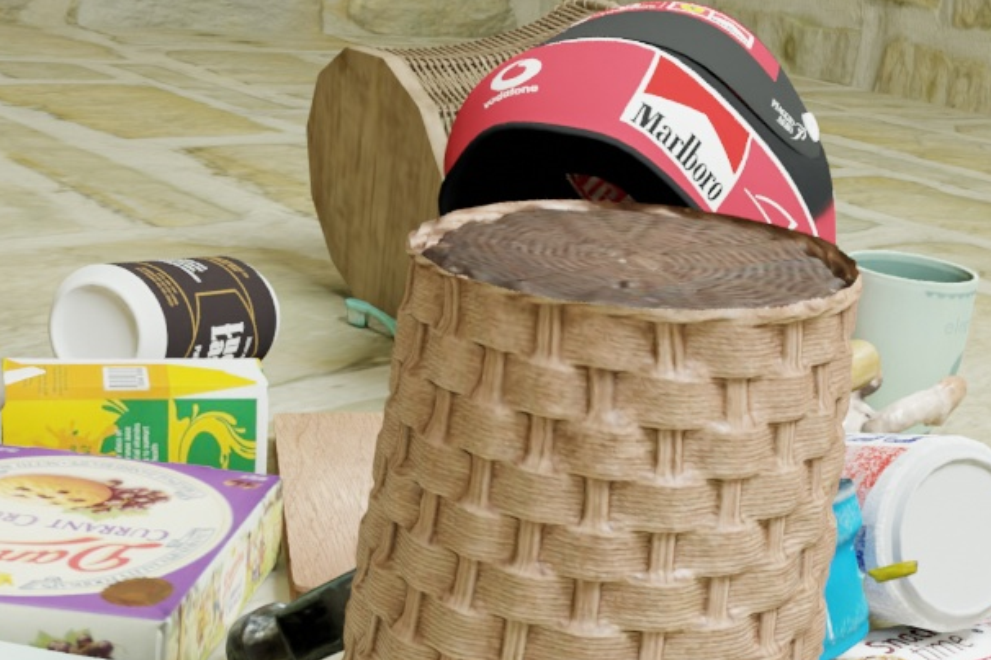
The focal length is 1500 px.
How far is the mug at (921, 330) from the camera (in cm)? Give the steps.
Opposite edges: (909, 252), (909, 429)
Real size ≈ 11.3 cm
Apparent size = 429 - 252 = 177 px
Distance = focal length * real size / apparent size = 1500 * 11.3 / 177 = 95.8 cm
